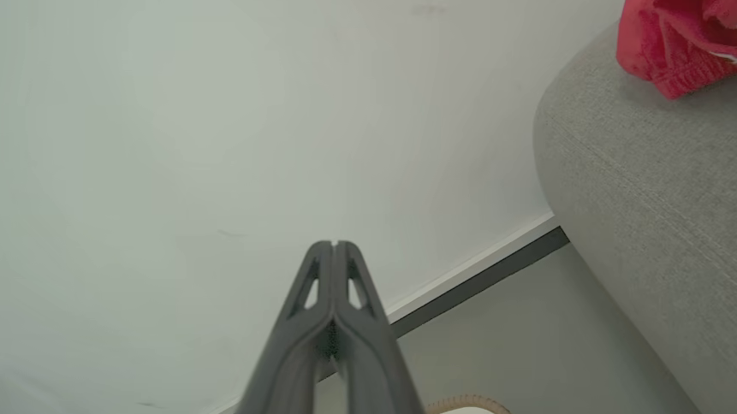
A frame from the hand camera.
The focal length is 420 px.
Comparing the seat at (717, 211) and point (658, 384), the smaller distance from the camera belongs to the seat at (717, 211).
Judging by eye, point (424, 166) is 611 millimeters from the camera.
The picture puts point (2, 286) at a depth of 667 millimeters.
